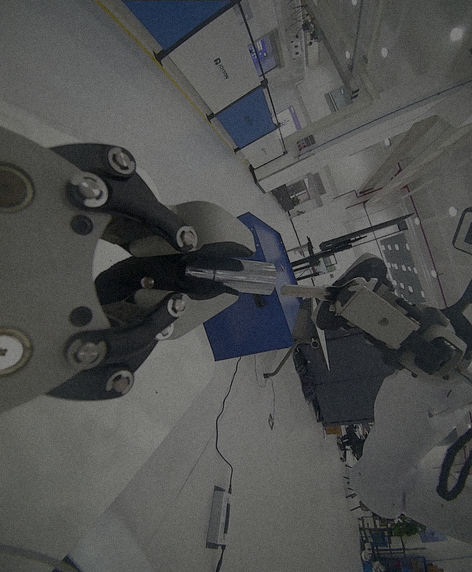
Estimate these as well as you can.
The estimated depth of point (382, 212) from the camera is 6.63 metres.
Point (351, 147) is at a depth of 5.11 metres.
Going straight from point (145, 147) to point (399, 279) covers 7.47 metres.
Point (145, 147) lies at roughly 1.71 metres from the camera.
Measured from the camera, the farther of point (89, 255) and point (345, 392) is point (345, 392).
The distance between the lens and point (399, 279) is 6.28 metres.
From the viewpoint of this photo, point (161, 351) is 0.44 metres away.
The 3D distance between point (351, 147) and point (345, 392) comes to 5.47 metres.
